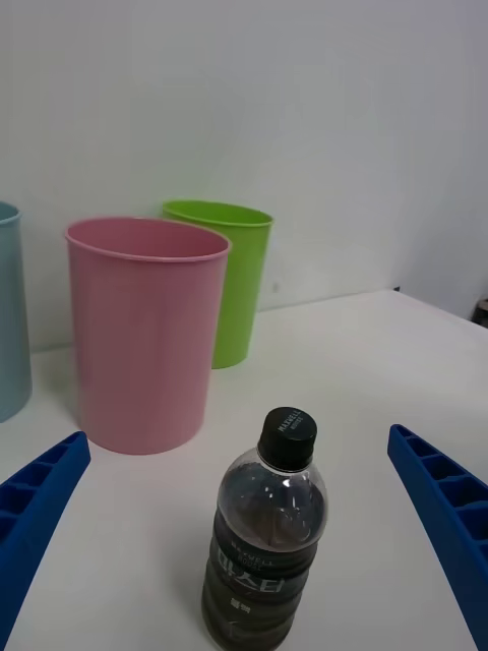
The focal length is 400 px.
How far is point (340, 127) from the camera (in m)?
0.73
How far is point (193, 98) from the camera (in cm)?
56.4
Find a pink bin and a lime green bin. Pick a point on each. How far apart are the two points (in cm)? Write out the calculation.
Pink bin: at (145, 331), depth: about 36.8 cm
Lime green bin: at (237, 280), depth: about 55.5 cm
Gap across the image: about 10.7 cm
Depth gap = 55.5 - 36.8 = 18.7 cm
Distance = sqrt(gap across the image^2 + depth gap^2) = sqrt(10.7^2 + 18.7^2) = 21.5 cm
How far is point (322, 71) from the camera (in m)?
0.66
